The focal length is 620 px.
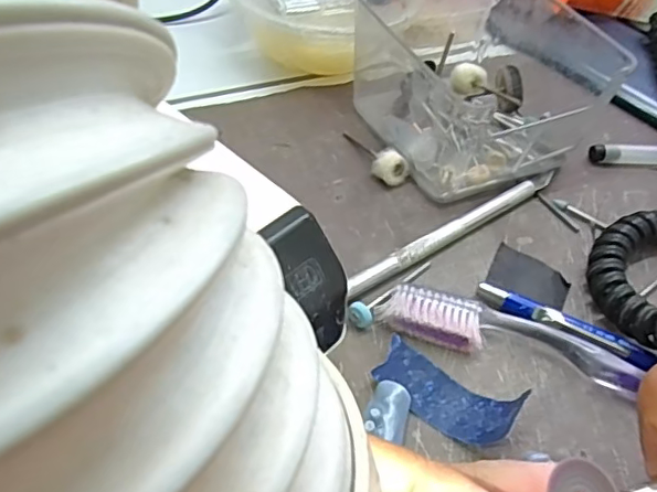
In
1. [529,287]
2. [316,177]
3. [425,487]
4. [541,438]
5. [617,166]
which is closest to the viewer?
[425,487]

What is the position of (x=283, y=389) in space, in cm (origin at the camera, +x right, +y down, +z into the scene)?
(-0.5, 1.5, 6.7)

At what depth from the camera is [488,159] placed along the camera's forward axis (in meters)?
0.298

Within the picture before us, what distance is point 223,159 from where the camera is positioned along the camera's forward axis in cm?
19.5

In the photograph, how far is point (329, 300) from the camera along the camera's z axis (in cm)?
18.5

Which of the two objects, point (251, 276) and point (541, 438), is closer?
point (251, 276)

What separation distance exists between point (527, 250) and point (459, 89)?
0.338ft

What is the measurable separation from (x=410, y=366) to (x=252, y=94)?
177mm

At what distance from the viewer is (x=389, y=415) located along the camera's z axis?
207 millimetres

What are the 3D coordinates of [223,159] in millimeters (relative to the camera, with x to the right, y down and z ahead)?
(-33, -27, 195)

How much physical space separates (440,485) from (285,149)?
0.203 m

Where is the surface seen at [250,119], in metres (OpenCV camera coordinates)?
(-0.039, -0.063, 0.312)

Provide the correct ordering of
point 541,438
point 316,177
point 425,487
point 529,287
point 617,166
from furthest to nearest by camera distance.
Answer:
1. point 617,166
2. point 316,177
3. point 529,287
4. point 541,438
5. point 425,487

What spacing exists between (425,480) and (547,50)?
31.9 cm

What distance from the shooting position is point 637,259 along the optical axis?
0.282 metres

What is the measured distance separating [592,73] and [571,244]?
0.137 metres

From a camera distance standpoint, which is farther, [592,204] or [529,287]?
[592,204]

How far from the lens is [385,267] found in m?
0.250

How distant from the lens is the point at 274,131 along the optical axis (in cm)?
30.8

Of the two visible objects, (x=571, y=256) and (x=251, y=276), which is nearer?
(x=251, y=276)

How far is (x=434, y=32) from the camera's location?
379mm

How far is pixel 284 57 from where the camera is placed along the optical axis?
33.4cm

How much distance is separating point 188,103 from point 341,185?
0.321ft
